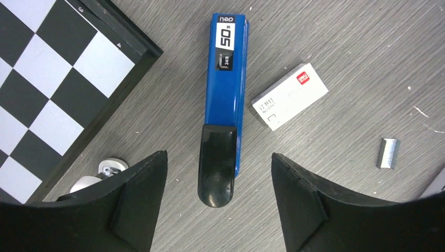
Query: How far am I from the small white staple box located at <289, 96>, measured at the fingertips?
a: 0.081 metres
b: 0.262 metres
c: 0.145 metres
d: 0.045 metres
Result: a
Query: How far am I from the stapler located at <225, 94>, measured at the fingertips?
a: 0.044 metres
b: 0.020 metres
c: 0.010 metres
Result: a
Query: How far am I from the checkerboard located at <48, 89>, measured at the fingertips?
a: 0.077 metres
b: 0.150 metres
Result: b
